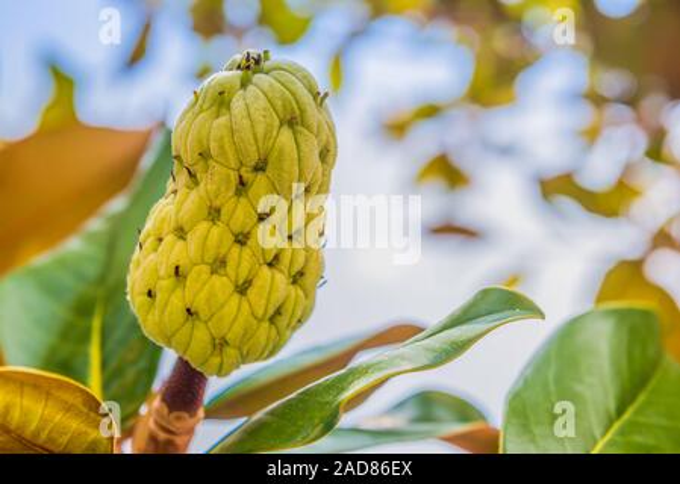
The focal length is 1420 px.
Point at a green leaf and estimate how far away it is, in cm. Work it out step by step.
Position in the image: (373, 372)
Opposite edges: (212, 451), (524, 297)
Span in the image = √((524 - 212)² + (451 - 297)²) = 348 px
Actual span ≈ 9.4 cm
Distance from the camera = focal length · actual span / span in the image = 1420 · 9.4 / 348 = 38.4 cm
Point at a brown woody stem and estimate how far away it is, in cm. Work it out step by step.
Position in the image: (171, 413)
Opposite edges: (150, 452), (196, 371)
Span in the image = √((196 - 150)² + (452 - 371)²) = 93 px
Actual span ≈ 2.6 cm
Distance from the camera = focal length · actual span / span in the image = 1420 · 2.6 / 93 = 39.7 cm
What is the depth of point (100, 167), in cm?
48.0
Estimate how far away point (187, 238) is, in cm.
36.9
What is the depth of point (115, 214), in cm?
49.8
